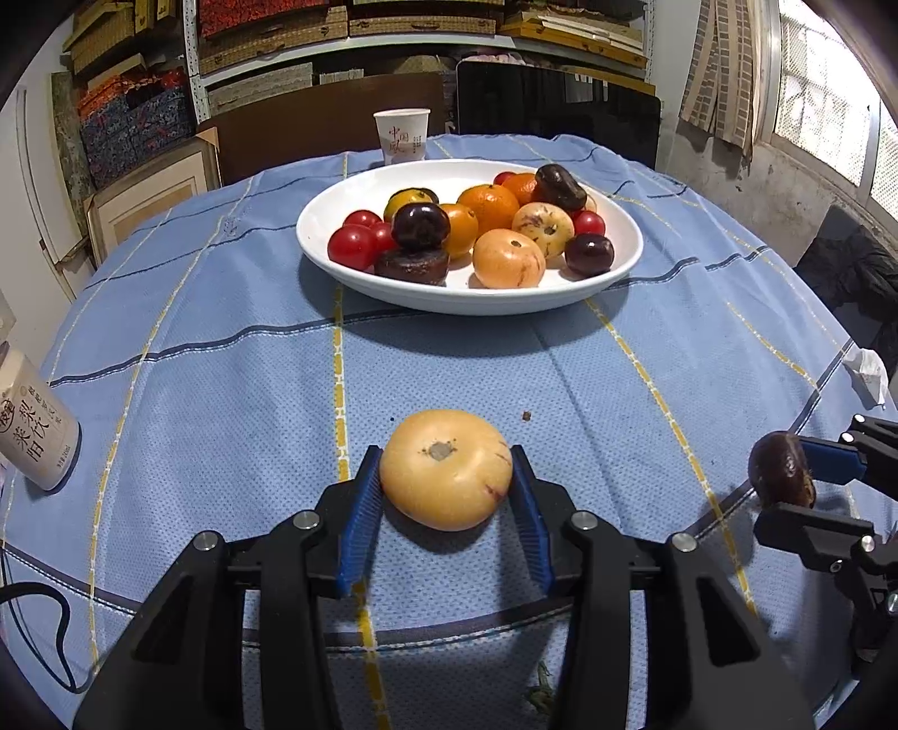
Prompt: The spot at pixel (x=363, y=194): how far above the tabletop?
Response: 0.021 m

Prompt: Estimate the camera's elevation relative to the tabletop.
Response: 0.128 m

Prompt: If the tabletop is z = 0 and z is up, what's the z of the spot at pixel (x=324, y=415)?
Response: 0.000 m

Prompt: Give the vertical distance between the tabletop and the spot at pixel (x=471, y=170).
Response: 0.024 m

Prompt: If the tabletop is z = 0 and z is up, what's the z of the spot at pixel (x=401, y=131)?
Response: 0.054 m

